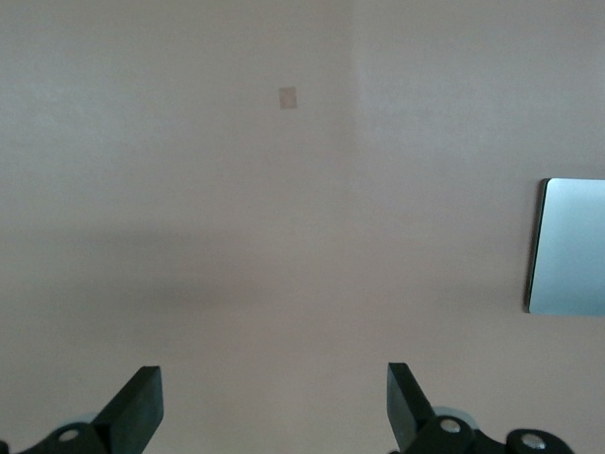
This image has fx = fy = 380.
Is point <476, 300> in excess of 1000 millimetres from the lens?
no
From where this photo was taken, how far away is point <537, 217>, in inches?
I'd say 22.5 inches.
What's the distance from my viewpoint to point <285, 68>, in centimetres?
Point <285, 68> sits about 53.2 centimetres away.
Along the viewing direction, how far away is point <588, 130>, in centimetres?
Close to 55.2 centimetres.
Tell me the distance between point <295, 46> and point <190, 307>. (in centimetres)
Around 41.1 centimetres, point to point.
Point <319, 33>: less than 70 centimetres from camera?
yes
